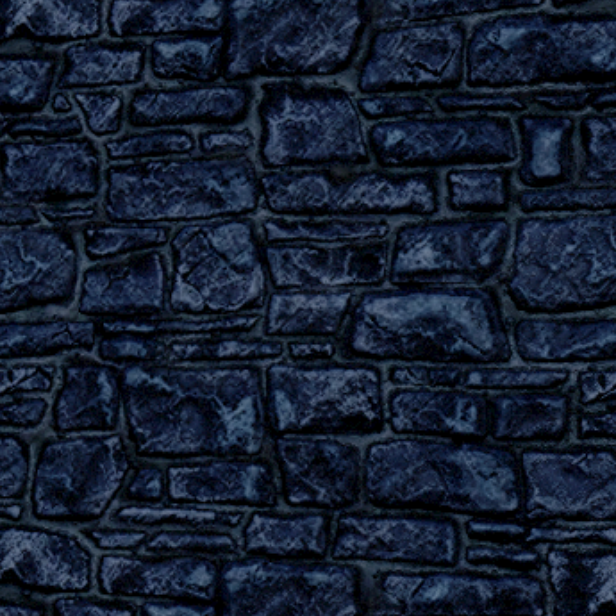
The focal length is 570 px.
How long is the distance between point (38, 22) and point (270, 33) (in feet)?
4.90

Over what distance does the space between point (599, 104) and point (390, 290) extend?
1564 millimetres

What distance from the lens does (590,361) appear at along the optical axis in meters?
3.08

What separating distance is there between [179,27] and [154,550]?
10.4ft

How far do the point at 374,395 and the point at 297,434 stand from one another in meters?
0.51

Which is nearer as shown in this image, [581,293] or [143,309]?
[581,293]

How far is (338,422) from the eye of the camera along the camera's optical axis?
3.31m

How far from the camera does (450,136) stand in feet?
10.8

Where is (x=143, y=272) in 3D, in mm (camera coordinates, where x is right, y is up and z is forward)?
(-988, 212, 3552)

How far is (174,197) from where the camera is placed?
3.54m

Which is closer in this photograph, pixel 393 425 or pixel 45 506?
pixel 393 425

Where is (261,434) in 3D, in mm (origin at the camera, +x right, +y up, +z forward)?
(-265, -752, 3377)

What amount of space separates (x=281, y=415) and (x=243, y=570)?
0.94m

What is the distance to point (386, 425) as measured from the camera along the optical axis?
3257 millimetres

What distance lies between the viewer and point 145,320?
11.6ft

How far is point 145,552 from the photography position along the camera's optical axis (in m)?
3.46

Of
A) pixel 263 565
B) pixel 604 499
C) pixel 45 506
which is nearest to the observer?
pixel 604 499

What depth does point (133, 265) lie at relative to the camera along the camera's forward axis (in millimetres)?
3565

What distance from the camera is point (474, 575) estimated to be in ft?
10.3

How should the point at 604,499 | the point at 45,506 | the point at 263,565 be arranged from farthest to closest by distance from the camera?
1. the point at 45,506
2. the point at 263,565
3. the point at 604,499

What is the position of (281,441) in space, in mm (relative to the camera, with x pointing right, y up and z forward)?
(-149, -791, 3355)

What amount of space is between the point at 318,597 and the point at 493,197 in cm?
252

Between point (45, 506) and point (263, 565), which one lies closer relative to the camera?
point (263, 565)
